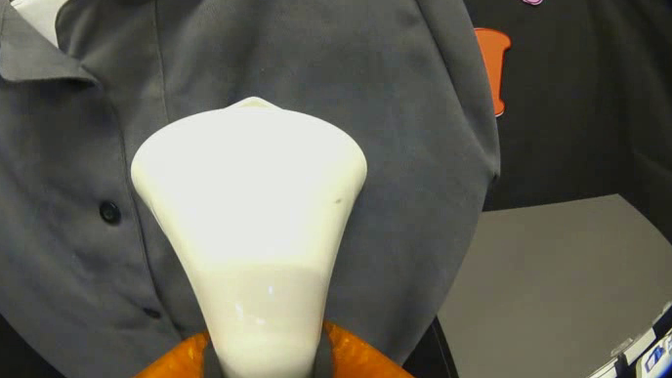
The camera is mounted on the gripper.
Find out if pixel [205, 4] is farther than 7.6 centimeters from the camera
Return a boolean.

True

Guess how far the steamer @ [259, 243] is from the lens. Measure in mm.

105 millimeters.

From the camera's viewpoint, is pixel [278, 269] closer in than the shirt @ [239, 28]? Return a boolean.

True

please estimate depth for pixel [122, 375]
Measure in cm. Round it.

22 centimeters.

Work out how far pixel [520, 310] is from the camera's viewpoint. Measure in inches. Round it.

12 inches.

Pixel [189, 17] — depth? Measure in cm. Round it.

13 centimeters.

